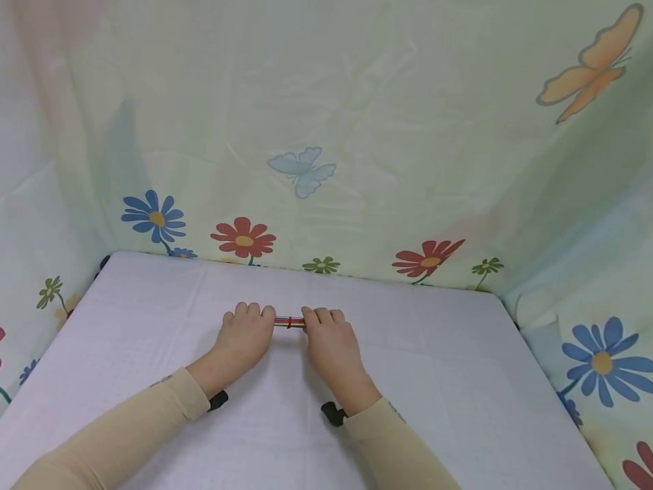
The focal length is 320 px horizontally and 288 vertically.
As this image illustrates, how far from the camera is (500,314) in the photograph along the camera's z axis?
889 millimetres

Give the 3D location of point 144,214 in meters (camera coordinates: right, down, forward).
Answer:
(-0.414, -0.077, 0.681)

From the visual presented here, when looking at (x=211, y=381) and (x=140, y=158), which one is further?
(x=140, y=158)

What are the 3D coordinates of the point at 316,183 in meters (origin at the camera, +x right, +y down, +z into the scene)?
(-0.019, -0.129, 0.617)

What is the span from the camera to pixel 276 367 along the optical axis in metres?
0.635

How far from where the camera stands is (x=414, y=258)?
0.773 metres

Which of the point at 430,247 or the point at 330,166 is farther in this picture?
the point at 430,247

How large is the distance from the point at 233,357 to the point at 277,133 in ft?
1.322

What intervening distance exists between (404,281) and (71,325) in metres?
0.782

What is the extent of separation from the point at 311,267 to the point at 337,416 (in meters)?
0.396

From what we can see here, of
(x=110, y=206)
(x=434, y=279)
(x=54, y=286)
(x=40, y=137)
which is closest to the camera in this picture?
(x=40, y=137)

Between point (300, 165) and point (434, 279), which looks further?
point (434, 279)

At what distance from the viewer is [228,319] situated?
55.7 centimetres

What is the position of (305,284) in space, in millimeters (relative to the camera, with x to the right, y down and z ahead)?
(-53, 112, 823)

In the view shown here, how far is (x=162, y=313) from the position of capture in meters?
0.659

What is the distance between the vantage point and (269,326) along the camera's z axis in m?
0.552

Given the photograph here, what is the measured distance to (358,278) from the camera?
877mm

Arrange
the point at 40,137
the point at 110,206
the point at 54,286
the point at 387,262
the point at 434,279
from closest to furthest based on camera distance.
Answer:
the point at 40,137, the point at 54,286, the point at 110,206, the point at 387,262, the point at 434,279

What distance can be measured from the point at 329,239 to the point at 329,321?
0.781 feet

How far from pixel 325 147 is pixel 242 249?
1.151 feet

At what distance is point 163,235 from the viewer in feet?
2.367

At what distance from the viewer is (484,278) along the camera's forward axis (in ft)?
2.989

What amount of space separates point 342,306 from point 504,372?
35.5 cm
